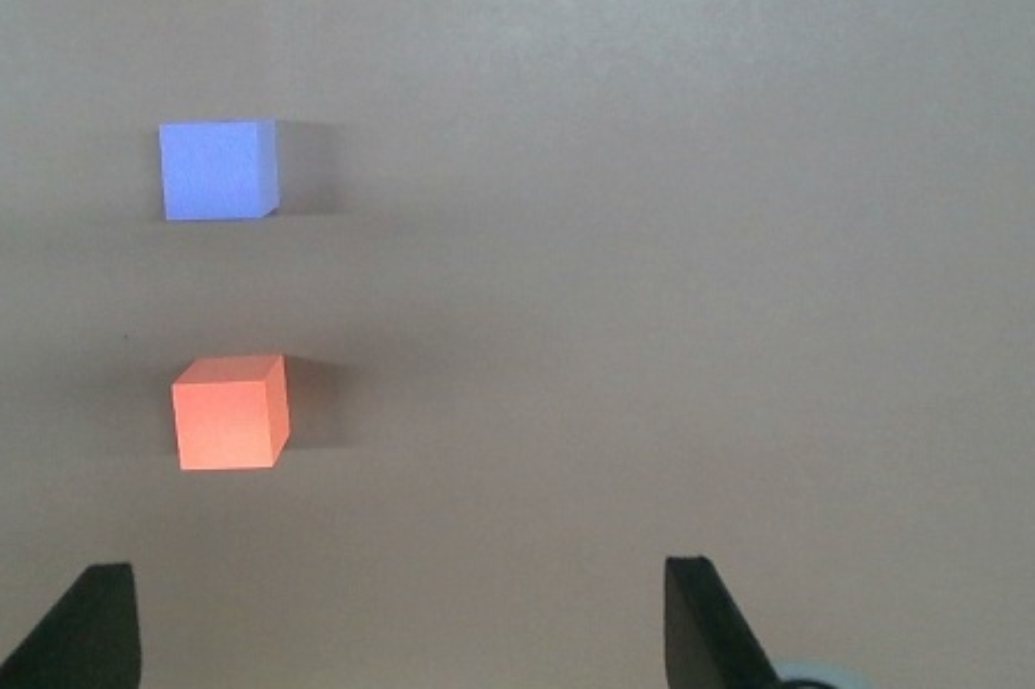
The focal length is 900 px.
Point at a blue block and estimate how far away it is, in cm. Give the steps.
Pixel: (220, 174)
Opposite edges: (162, 169), (276, 169)
Size in pixels = 276 − 162 = 114 px
True size ≈ 7.0 cm
Distance = focal length × true size / size in pixels = 900 × 7.0 / 114 = 55.3 cm
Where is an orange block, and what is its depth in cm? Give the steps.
Pixel: (232, 412)
Opposite edges: (176, 417), (286, 409)
Size in pixels = √((286 − 176)² + (417 − 409)²) = 110 px
True size ≈ 7.2 cm
Distance = focal length × true size / size in pixels = 900 × 7.2 / 110 = 58.9 cm
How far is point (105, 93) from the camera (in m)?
0.605
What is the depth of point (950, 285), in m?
0.622
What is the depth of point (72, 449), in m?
0.653
